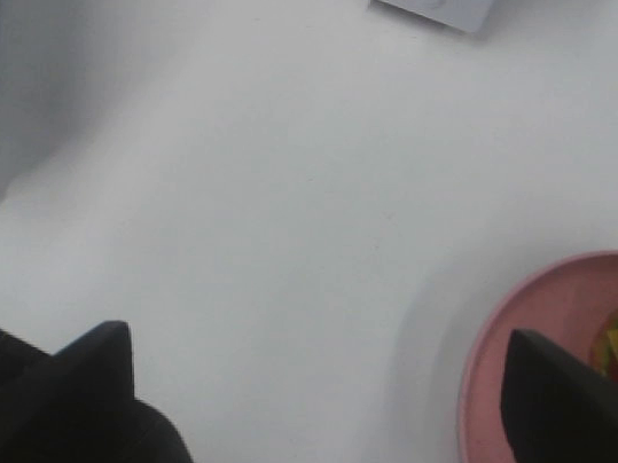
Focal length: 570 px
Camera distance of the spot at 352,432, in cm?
Looks like 30.7 centimeters.
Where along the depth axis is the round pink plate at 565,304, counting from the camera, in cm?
Roughly 31.8 centimeters.
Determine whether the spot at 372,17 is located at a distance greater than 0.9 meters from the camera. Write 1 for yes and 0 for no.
0
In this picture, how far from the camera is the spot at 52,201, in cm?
Roughly 37.4 centimeters.
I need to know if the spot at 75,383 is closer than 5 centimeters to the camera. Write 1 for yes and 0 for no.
0
